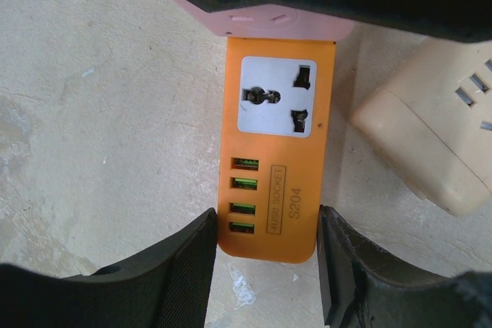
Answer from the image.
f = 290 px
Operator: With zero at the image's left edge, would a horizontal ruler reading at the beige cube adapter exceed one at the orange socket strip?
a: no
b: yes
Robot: b: yes
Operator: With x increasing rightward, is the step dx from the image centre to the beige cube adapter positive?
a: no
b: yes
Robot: b: yes
